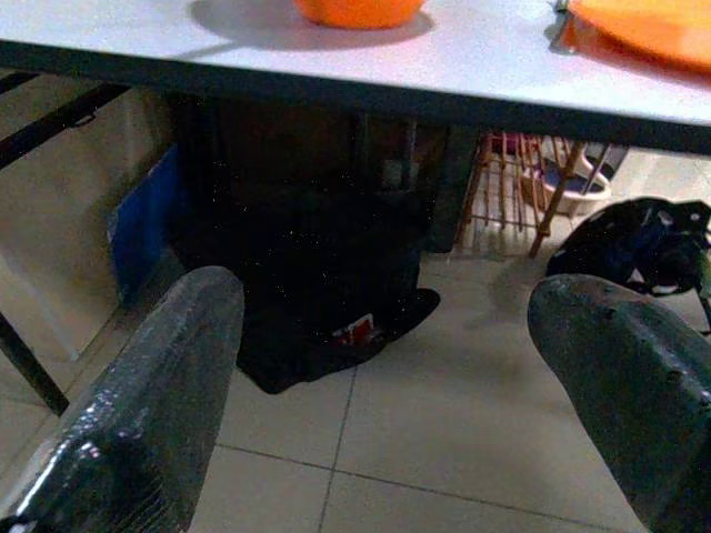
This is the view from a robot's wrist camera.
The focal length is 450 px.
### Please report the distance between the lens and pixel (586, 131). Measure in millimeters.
266 mm.

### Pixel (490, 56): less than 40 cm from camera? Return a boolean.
True

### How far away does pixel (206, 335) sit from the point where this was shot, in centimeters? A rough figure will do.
8 cm.

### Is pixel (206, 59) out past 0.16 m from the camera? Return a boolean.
True

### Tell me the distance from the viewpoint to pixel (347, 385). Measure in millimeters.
901 mm.

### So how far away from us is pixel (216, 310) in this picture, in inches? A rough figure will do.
3 in.

